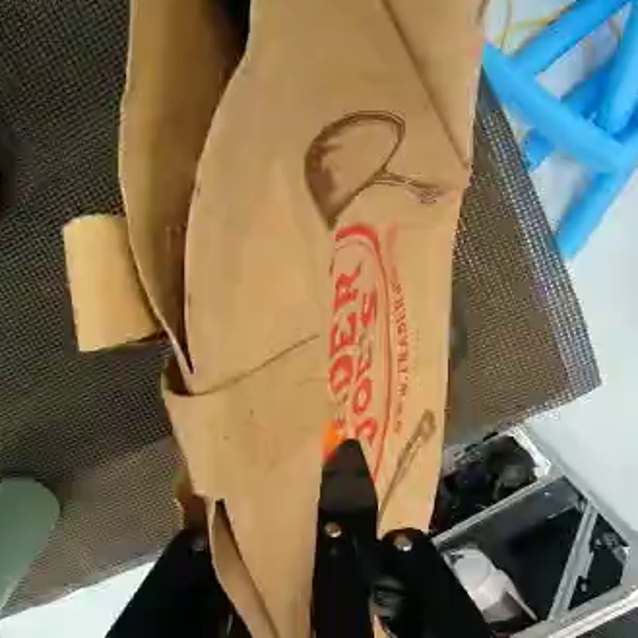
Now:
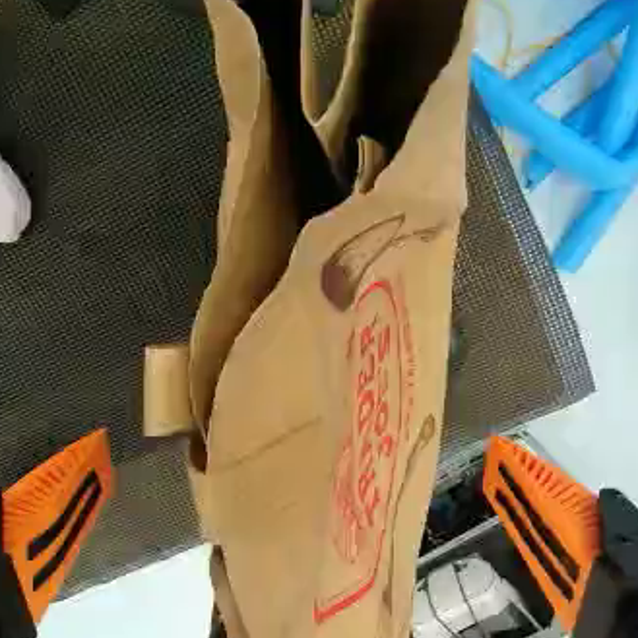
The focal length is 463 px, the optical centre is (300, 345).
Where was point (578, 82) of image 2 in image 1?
[579, 60]
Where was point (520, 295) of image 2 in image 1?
[522, 282]
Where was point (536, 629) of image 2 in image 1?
[533, 620]
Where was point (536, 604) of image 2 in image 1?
[533, 595]
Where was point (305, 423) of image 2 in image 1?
moved
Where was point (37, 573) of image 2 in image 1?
moved
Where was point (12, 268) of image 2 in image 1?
out of view
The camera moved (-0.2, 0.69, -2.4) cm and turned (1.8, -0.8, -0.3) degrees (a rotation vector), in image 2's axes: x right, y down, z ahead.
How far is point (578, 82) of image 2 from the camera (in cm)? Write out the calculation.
Same point in image 1: (579, 60)
Lens distortion: small
Corrected for the turn = (579, 60) rotated by (-1.8, 0.8, 0.3) degrees = (584, 79)
Parallax in x = 584 - 578 = 6 px, too small to triangulate
Estimated depth: about 91.4 cm
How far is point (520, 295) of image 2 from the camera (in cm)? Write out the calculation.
Same point in image 1: (522, 282)
Lens distortion: small
Corrected for the turn = (522, 282) rotated by (-1.8, 0.8, 0.3) degrees = (529, 298)
Parallax in x = 529 - 520 = 9 px, too small to triangulate
Estimated depth: about 40.5 cm
